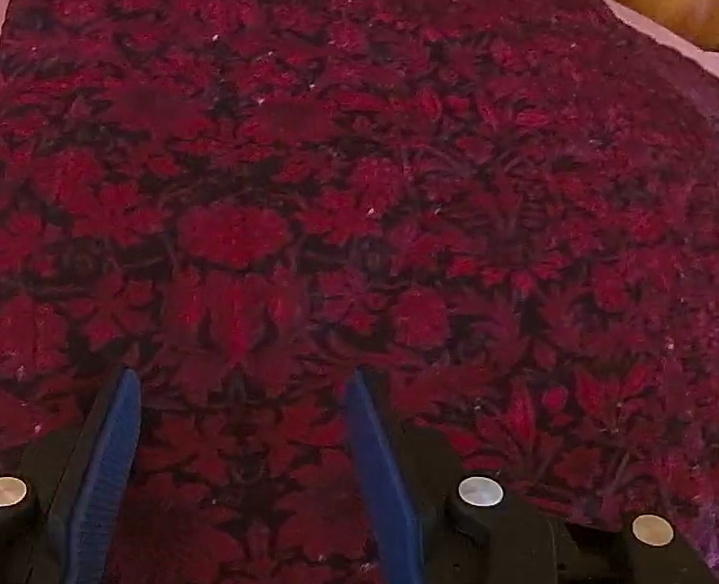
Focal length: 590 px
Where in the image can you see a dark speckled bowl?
Can't see any dark speckled bowl.

Depth estimate for the surface at <98, 129>, please. [cm] A rough figure will do.
15

